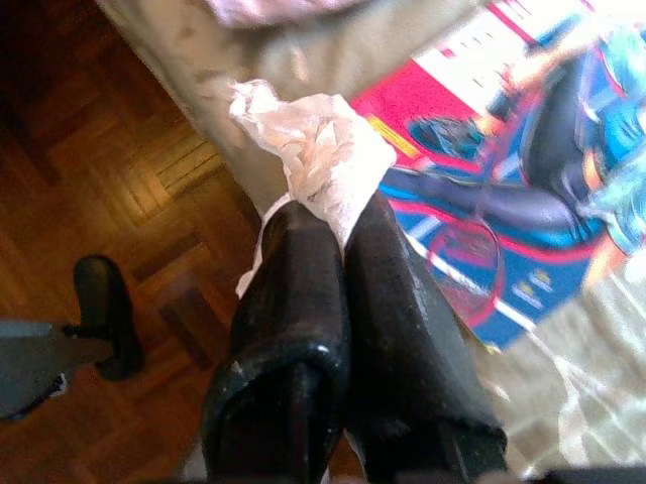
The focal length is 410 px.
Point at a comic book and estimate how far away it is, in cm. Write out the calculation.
Pixel: (512, 121)
Edge pixels: (450, 33), (617, 265)
Size in pixels = √((617 − 450)² + (265 − 33)²) = 286 px
Actual size ≈ 14.8 cm
Depth = focal length × actual size ÷ size in pixels = 410 × 14.8 ÷ 286 = 21.2 cm
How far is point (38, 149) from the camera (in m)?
0.635
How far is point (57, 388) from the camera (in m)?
0.443
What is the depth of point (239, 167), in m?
0.263
